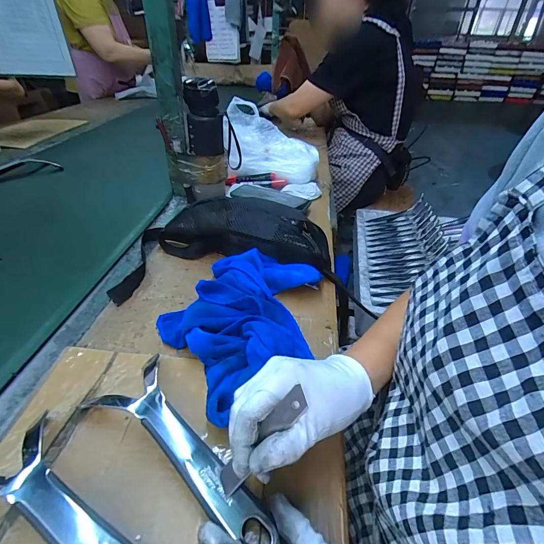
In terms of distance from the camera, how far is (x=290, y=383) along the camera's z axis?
247 millimetres

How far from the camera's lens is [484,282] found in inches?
7.83

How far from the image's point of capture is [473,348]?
0.629 feet

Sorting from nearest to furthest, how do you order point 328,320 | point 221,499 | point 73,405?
1. point 221,499
2. point 73,405
3. point 328,320

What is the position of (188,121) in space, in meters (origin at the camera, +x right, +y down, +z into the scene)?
(-0.163, -0.294, 0.633)

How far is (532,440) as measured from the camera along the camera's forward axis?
14.5cm

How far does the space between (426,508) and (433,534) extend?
0.014 metres

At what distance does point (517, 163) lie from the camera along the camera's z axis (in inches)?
9.23

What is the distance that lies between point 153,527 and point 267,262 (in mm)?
337

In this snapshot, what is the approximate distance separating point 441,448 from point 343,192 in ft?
3.445

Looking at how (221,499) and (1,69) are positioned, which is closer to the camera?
(221,499)

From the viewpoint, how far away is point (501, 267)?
0.195 metres

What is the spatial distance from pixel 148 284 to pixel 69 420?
0.696 ft

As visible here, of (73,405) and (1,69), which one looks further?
(1,69)

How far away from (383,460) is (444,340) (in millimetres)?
109

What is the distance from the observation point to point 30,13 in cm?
55.4

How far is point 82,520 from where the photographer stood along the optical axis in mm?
232

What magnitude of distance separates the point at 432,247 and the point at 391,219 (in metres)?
0.229

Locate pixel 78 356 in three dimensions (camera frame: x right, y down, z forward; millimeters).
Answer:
(-224, 97, 374)

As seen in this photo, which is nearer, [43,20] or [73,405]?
[73,405]

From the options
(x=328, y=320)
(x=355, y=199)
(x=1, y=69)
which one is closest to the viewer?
(x=328, y=320)

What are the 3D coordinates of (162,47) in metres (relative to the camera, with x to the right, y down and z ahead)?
(-0.195, -0.398, 0.574)

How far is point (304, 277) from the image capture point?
468mm
